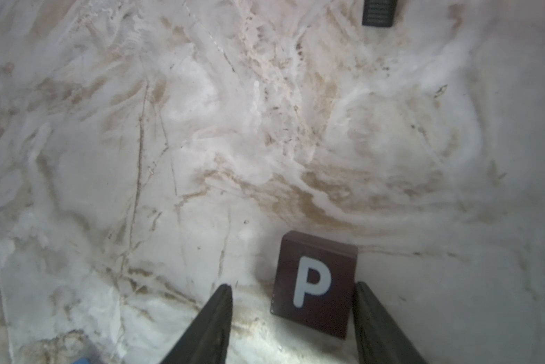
Describe the move, relative to the hand, that would put the fingertips at the block located at column 314, row 281. Reply in plain English. Answer: From the current fingertip position, the block located at column 314, row 281 is reached by moving 0.7cm right, 1.2cm up and 0.2cm back.
